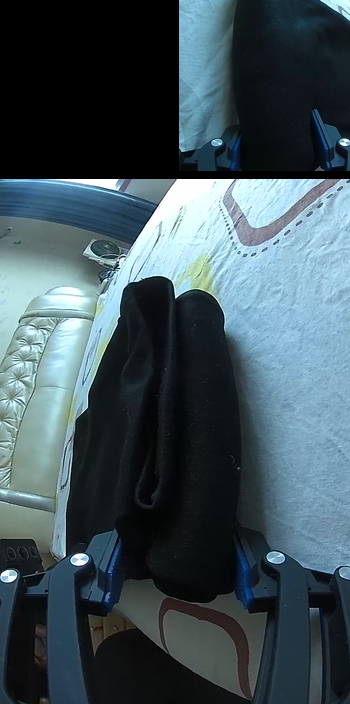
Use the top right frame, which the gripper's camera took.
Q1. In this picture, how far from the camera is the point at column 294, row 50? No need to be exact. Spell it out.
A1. five inches

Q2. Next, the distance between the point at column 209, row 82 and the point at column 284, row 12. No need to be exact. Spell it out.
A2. four inches

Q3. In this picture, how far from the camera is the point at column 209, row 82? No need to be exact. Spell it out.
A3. five inches

